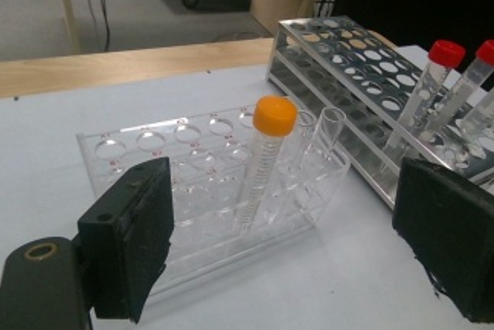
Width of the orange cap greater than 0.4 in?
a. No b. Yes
b
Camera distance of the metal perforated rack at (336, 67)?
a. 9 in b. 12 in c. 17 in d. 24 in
b
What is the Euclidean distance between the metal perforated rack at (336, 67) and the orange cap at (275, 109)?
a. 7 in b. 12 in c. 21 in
a
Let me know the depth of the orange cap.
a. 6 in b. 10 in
a
